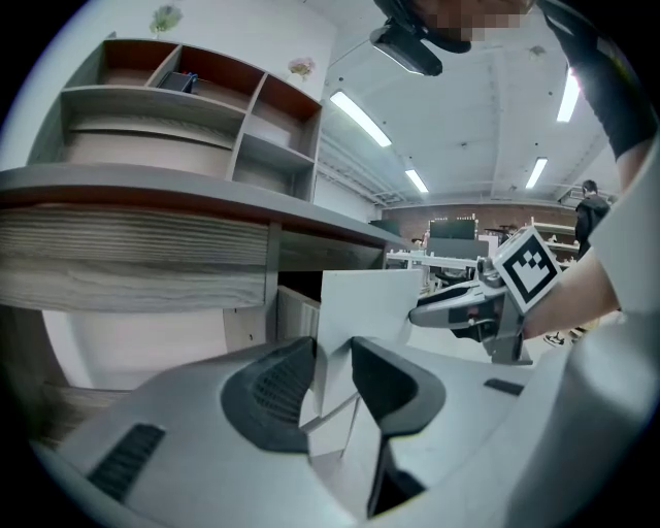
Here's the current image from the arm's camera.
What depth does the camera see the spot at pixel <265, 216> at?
roughly 4.3 in

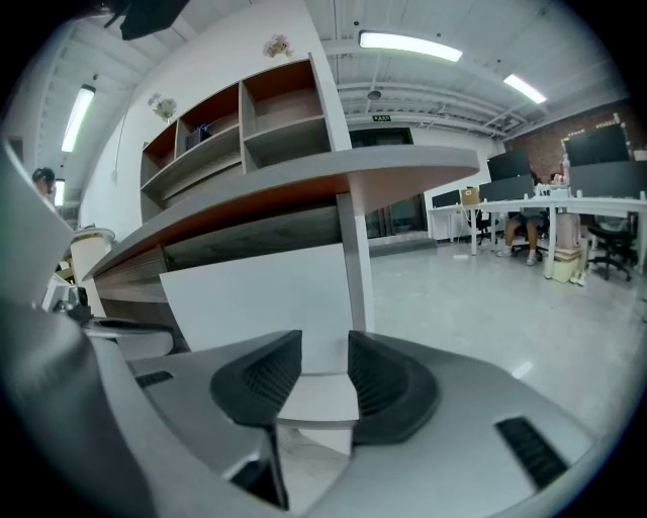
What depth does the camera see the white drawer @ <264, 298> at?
roughly 4.8 in

